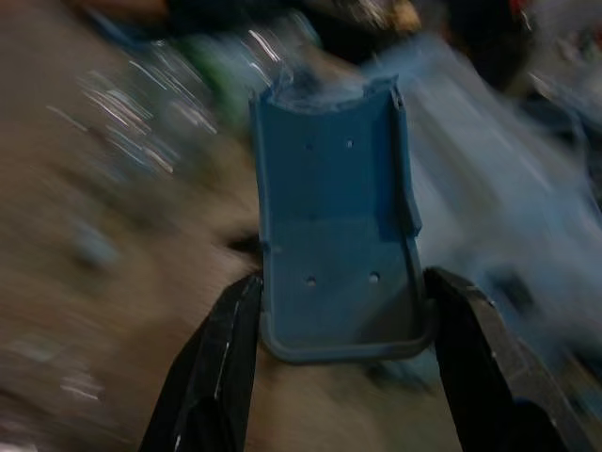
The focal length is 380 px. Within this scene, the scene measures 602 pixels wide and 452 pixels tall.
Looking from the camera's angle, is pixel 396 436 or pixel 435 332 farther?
pixel 396 436

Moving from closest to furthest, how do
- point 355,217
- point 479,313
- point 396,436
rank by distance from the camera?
point 479,313 < point 355,217 < point 396,436

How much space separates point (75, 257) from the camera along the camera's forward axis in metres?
0.17

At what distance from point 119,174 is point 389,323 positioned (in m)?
0.18

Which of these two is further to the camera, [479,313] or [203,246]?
[203,246]

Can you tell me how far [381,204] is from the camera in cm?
11.8

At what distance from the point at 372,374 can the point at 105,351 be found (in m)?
0.12

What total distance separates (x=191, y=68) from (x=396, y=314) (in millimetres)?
185

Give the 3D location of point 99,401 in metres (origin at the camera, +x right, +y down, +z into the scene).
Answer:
(-0.074, 0.063, 0.137)

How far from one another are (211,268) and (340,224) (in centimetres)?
10.5

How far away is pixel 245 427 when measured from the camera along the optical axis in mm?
84

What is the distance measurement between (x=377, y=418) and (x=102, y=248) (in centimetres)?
15.0

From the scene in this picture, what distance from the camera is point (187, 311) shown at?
177 millimetres

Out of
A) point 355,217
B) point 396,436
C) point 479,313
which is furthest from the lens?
point 396,436

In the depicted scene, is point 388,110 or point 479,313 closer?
point 479,313

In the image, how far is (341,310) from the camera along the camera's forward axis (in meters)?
0.10

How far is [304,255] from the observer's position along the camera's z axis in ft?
0.37

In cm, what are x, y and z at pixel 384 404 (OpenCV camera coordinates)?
(3.6, 8.5, 18.1)

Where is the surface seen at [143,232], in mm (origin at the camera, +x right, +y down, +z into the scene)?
(-84, 4, 199)

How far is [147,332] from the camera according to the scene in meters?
0.16

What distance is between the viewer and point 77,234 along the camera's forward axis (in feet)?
0.60

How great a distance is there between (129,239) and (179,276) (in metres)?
0.03

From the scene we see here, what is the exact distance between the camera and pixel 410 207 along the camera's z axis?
114 millimetres
